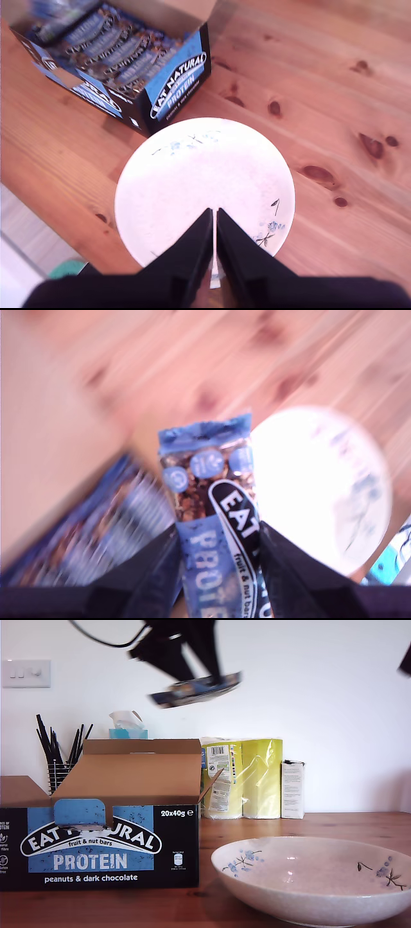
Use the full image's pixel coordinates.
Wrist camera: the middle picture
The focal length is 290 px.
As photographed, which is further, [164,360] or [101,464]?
[164,360]

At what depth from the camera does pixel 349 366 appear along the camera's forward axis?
16.34 inches

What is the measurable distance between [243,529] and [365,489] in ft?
1.052

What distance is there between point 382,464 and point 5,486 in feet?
1.532

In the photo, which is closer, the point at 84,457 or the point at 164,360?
the point at 84,457

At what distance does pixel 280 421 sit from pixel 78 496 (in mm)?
251

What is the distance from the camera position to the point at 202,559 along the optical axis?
4.45 inches

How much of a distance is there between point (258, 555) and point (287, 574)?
0.028m

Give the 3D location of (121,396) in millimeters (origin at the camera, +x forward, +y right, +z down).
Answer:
(364, -111, -89)

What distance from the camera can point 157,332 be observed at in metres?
0.385

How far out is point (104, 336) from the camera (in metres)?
0.374

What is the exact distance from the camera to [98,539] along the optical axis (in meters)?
0.291

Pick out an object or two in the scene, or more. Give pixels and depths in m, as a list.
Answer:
- snackbar (212, 521): 0.109 m
- plate (322, 483): 0.367 m

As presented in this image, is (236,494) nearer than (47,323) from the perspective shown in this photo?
Yes

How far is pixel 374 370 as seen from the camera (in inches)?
16.51

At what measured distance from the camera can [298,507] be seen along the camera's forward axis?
358mm

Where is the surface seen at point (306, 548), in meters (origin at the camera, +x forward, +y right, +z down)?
(0.349, 0.115, 0.097)

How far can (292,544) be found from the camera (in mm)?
105
